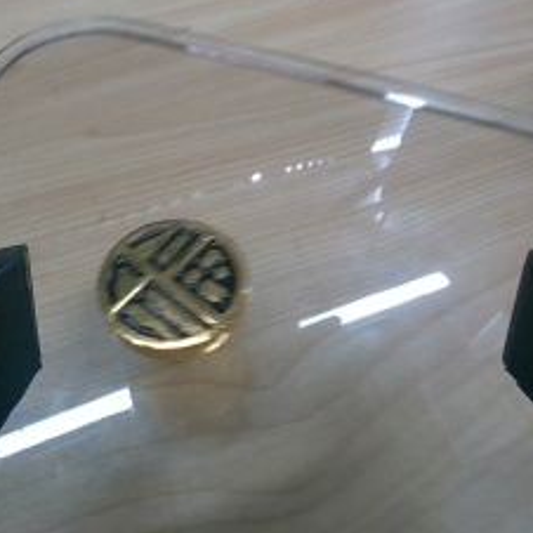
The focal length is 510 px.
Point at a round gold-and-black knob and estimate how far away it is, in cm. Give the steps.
Location: (175, 284)
Opposite edges: (100, 286), (244, 286)
Apparent span = 244 - 100 = 144 px
Actual span: about 3.1 cm
Depth = focal length * actual span / apparent span = 510 * 3.1 / 144 = 11.0 cm
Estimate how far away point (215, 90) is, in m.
0.199
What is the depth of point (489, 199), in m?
0.166
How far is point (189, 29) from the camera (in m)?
0.224
